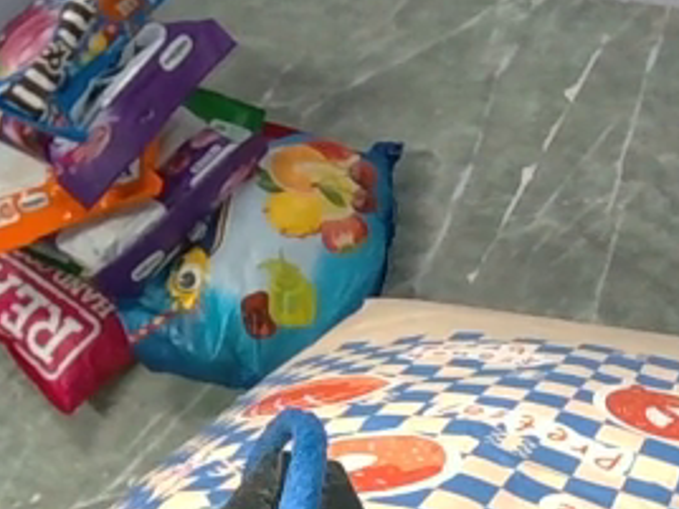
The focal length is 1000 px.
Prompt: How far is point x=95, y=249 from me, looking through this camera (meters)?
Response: about 0.605m

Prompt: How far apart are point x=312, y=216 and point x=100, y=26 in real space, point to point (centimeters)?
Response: about 16.4cm

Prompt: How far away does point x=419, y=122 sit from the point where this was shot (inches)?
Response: about 28.0in

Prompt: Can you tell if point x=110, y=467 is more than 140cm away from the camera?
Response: no

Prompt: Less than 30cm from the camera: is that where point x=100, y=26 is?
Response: no

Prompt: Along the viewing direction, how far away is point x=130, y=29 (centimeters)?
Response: about 57.9cm

